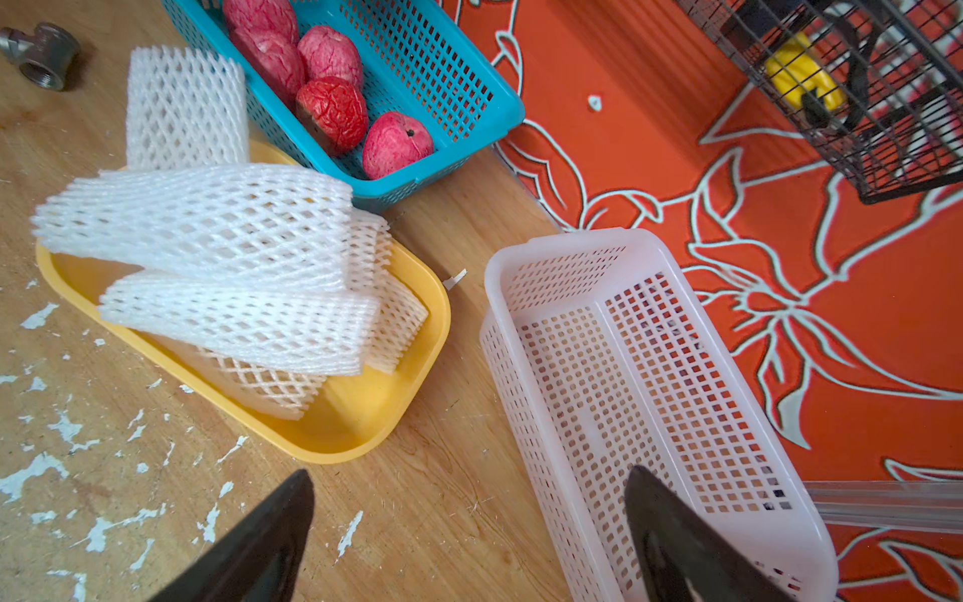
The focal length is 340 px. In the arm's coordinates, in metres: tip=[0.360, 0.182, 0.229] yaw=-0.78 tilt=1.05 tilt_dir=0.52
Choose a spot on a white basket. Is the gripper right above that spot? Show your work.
White basket: at (625, 365)
Where the gripper would land: (355, 496)
Gap right in the picture ≈ 0.314 m
Gap up in the picture ≈ 0.145 m
Picture right, in the arm's axes = (cos(yaw), sin(yaw)) = (cos(-0.78), sin(-0.78)) = (0.711, -0.703)
Picture up, in the arm's axes = (-sin(yaw), cos(yaw)) = (0.703, 0.711)
Move = gap right × picture right + gap up × picture up = 0.314 × (0.711, -0.703) + 0.145 × (0.703, 0.711) = (0.325, -0.118) m
Target = tip + move = (0.360, 0.182) + (0.325, -0.118) = (0.685, 0.064) m
Length of the move = √(0.325² + (-0.118)²) = 0.346 m
Lined up (within 0.02 m)? 0.346 ≥ 0.02, so no
